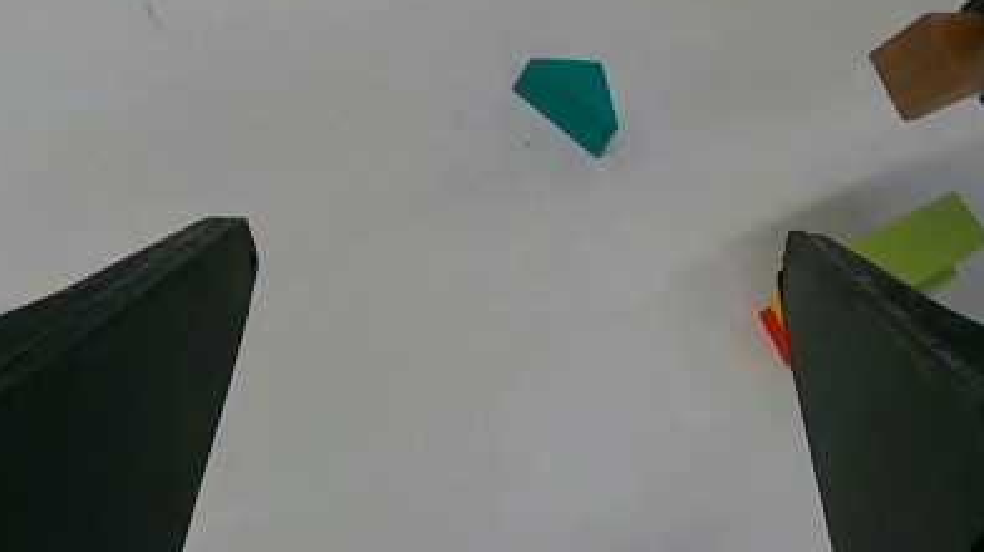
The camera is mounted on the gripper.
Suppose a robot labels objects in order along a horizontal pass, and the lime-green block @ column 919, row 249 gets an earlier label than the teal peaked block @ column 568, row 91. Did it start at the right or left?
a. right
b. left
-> a
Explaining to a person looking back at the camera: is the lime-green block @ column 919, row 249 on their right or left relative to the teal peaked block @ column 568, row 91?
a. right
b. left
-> b
